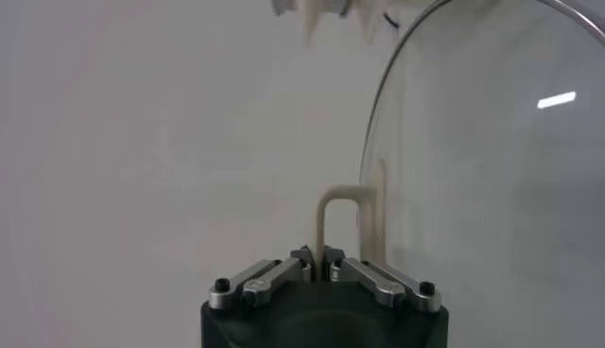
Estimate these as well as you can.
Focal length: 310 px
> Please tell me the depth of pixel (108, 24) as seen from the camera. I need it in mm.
561mm
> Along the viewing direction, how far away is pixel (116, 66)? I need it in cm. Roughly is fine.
55cm
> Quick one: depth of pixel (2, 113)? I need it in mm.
552mm
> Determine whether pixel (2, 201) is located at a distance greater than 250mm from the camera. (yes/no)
yes
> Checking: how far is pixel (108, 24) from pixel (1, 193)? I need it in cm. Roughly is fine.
36cm
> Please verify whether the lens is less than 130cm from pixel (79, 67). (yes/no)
yes
